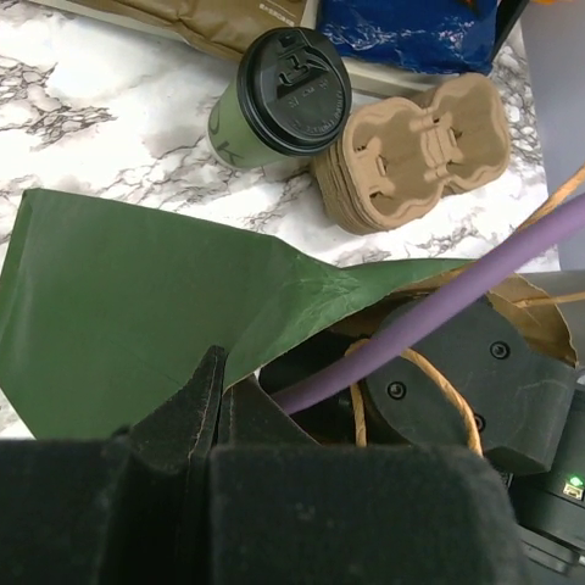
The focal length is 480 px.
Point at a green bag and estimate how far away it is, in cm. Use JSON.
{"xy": [116, 293], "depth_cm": 20.6}
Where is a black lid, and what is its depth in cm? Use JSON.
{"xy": [291, 78], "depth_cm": 33.0}
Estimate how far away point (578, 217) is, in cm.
11.1
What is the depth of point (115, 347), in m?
0.200
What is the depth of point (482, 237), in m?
0.581
